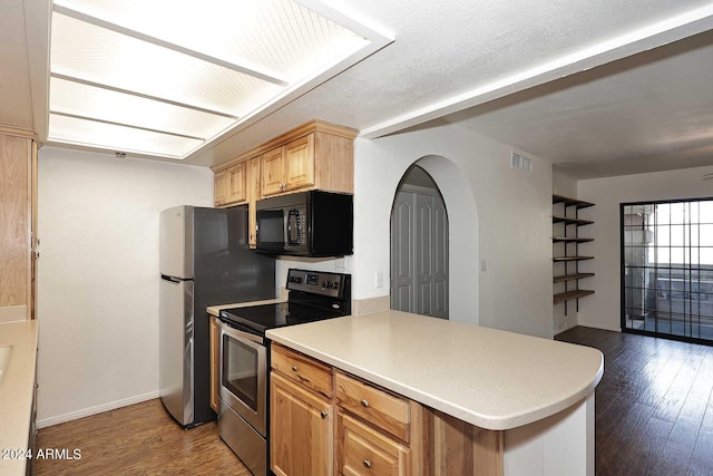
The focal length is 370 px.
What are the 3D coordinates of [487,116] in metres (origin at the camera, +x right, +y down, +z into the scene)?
(1.00, -0.93, 2.84)

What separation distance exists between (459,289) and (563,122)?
1.60m

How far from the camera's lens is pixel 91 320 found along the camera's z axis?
303 cm

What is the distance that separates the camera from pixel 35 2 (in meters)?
1.11

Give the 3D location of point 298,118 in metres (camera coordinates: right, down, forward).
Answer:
(-0.35, -0.71, 2.20)

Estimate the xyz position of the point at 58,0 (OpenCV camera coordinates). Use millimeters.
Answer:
(-933, -743, 1163)

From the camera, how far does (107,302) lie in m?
3.10

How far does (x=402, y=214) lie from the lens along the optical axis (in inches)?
161

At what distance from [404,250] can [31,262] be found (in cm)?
310

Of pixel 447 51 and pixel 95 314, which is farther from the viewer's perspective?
pixel 95 314

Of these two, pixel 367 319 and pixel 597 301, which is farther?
pixel 597 301

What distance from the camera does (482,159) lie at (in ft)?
11.0

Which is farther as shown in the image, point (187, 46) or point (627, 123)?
point (627, 123)

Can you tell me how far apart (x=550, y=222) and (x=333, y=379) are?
3.72 metres

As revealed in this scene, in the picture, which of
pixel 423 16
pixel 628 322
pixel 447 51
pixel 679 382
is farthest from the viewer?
pixel 628 322

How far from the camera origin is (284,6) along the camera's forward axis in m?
1.23

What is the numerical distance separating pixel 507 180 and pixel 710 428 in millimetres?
2457

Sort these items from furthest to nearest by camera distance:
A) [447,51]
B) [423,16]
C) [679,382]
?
[679,382]
[447,51]
[423,16]

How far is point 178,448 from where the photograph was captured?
252 centimetres

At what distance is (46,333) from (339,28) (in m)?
3.13

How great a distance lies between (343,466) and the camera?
1.62 meters

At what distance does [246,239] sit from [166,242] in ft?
2.22

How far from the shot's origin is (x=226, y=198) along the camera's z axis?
11.0 ft
